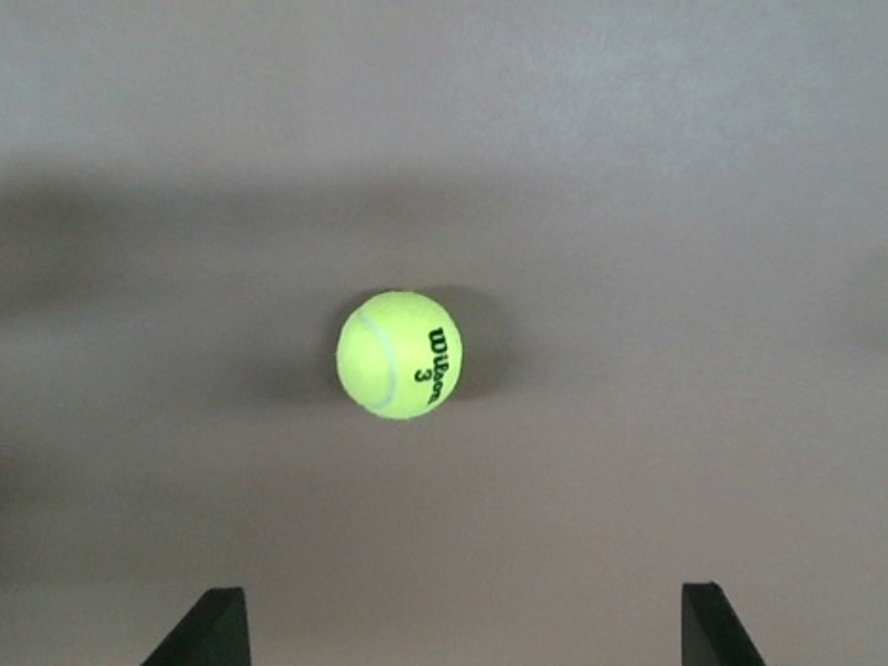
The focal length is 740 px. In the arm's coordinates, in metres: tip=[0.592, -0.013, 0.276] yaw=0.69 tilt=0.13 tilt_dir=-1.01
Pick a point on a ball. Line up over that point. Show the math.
Ball: at (400, 353)
Going straight down, the gripper lands at: (498, 320)
Gap right in the image ~ -0.047 m
Gap up in the image ~ -0.002 m
Image right, in the arm's axes = (cos(yaw), sin(yaw)) = (cos(0.69), sin(0.69)) = (0.771, 0.637)
Image up, in the arm's axes = (-sin(yaw), cos(yaw)) = (-0.637, 0.771)
Move = gap right * image right + gap up * image up = -0.047 * (0.771, 0.637) + (-0.002) * (-0.637, 0.771) = (-0.035, -0.031) m
Goal = tip + move = (0.592, -0.013) + (-0.035, -0.031) = (0.557, -0.044) m
Distance to move = sqrt((-0.035)**2 + (-0.031)**2) = 0.047 m
Lined up before the move (within 0.02 m)? 0.047 >= 0.02, so no
